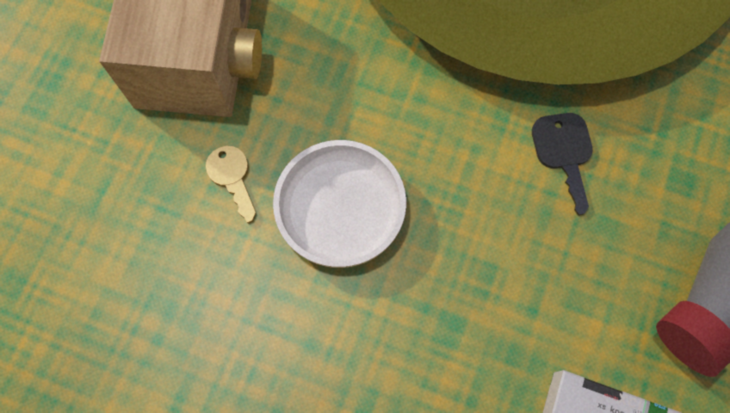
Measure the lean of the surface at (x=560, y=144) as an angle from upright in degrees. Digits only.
90
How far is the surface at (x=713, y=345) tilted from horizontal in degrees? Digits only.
11
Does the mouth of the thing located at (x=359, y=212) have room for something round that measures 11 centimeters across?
no
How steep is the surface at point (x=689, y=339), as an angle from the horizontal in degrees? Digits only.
90
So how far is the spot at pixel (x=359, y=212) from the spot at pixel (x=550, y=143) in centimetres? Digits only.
10
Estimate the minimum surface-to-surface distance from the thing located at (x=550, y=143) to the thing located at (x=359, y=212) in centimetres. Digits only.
7
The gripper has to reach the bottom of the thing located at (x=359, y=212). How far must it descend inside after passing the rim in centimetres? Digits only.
1
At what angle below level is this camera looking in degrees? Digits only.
73
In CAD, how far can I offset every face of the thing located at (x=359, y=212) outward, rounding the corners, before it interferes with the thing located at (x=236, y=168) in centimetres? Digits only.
1
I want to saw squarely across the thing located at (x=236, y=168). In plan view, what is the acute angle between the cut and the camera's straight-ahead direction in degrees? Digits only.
57
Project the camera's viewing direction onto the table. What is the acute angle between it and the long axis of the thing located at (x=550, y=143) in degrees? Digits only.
9
